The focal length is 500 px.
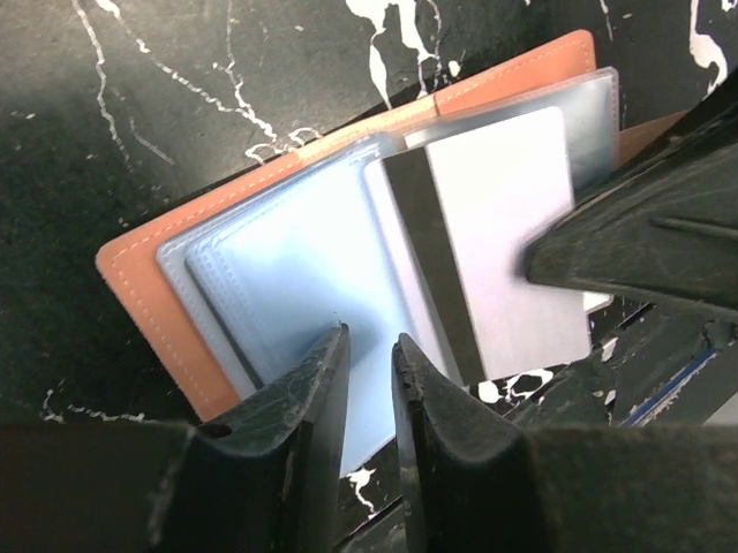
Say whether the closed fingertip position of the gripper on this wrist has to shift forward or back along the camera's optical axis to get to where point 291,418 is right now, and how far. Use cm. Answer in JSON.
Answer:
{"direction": "back", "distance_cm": 6.7}

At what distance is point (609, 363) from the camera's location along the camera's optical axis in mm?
249

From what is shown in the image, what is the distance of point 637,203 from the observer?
0.434ft

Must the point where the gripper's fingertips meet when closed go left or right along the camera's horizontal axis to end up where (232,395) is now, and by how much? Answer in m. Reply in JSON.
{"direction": "left", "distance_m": 0.039}

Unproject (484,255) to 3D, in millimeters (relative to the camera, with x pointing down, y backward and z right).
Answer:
(-6, -147, 34)

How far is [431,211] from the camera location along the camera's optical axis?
0.142 metres

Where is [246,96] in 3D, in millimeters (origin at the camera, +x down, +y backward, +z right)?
(-46, -129, -32)

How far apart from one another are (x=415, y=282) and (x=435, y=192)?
3.0 cm

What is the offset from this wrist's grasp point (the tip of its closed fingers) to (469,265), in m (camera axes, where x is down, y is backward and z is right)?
(-0.022, 0.000, 0.031)

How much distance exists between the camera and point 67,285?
123 millimetres

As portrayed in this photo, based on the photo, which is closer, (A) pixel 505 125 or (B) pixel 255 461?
(B) pixel 255 461

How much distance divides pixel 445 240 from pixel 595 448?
0.380 feet

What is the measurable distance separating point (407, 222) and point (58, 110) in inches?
3.54

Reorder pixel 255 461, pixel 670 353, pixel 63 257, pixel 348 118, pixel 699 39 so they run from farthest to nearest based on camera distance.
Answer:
pixel 670 353
pixel 699 39
pixel 348 118
pixel 63 257
pixel 255 461

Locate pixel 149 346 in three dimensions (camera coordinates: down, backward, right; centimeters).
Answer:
(1.9, -13.7, -6.0)

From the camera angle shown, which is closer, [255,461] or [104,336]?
[255,461]

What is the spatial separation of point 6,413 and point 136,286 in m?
0.046

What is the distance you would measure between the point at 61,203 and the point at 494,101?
0.396 feet

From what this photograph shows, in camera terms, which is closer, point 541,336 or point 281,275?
point 281,275

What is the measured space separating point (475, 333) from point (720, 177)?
79 mm

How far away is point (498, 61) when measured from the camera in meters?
0.161

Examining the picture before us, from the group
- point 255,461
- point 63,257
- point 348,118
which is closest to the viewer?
point 255,461

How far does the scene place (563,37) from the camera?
168mm

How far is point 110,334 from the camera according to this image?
0.131 m

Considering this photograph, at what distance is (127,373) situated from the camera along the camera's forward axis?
13.6cm

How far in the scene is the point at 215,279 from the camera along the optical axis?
5.10 inches

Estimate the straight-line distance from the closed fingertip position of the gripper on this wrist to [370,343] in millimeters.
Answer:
7
